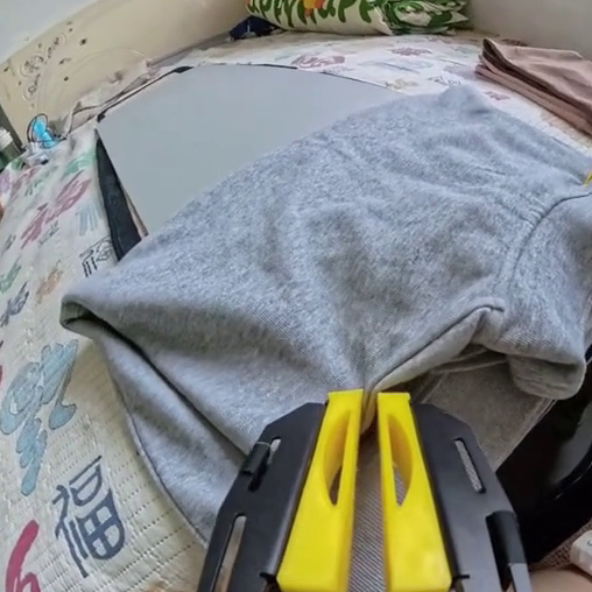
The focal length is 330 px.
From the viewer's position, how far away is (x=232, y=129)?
589 millimetres

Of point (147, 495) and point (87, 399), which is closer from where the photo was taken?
point (147, 495)

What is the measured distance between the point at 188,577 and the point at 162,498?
72mm

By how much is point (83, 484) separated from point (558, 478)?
0.59 m

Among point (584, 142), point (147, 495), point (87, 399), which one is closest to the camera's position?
point (147, 495)

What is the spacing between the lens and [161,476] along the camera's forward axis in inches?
8.99

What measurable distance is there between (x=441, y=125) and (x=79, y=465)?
62.0cm

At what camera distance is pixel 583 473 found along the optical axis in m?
0.28

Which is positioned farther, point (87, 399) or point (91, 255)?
point (91, 255)

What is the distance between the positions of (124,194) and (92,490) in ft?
1.56

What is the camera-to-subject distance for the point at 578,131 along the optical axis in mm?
499

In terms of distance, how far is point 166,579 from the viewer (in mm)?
201

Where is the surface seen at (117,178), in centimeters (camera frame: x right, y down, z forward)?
(-36.1, -24.9, 61.6)

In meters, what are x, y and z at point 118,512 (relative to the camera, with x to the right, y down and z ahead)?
(-0.173, 0.177, 0.234)

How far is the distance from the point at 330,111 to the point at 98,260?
431 mm

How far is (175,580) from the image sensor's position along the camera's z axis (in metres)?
0.20

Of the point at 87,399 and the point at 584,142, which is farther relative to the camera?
the point at 584,142

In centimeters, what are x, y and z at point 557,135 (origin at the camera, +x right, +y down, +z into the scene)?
(47.1, -35.6, 48.3)

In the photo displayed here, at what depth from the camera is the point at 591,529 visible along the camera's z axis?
222 millimetres

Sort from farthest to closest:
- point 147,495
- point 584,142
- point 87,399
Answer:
point 584,142 → point 87,399 → point 147,495

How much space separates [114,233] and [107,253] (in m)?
0.03

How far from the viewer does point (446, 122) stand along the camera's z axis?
17.05 inches

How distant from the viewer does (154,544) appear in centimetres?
21.4
